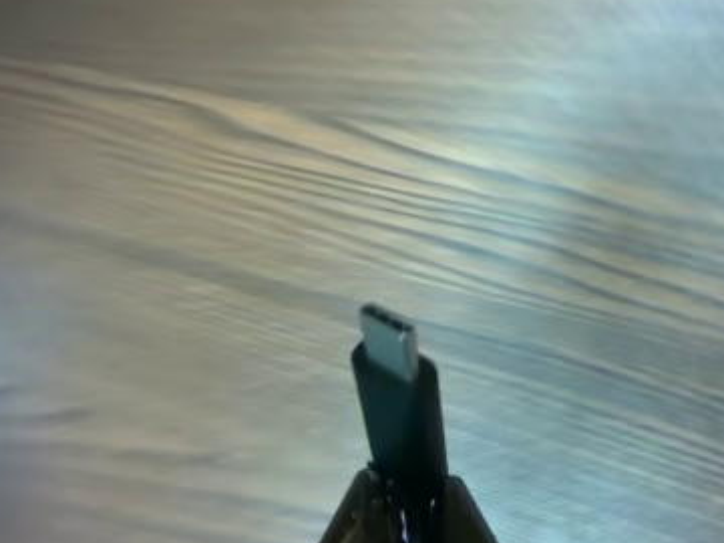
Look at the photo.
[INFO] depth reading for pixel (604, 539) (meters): 0.251
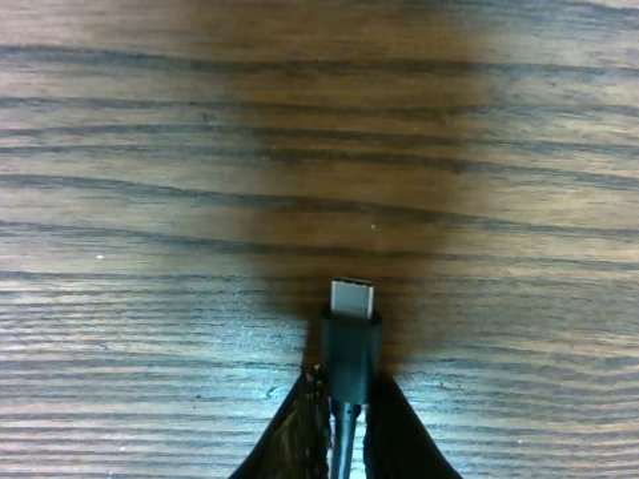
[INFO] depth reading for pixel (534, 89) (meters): 0.067
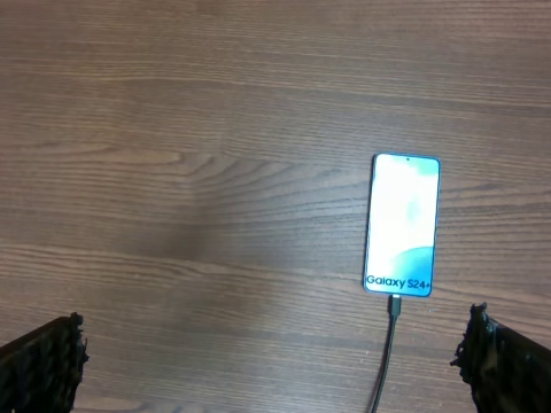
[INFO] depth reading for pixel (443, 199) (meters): 0.435
